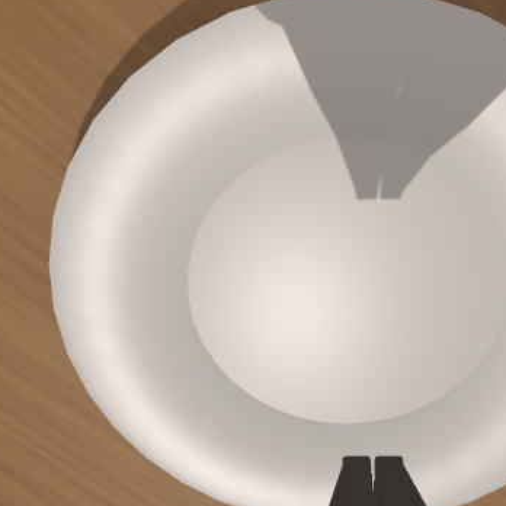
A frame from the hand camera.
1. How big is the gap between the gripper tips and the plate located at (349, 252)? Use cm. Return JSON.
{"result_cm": 8}
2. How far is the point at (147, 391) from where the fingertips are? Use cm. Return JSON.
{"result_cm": 11}
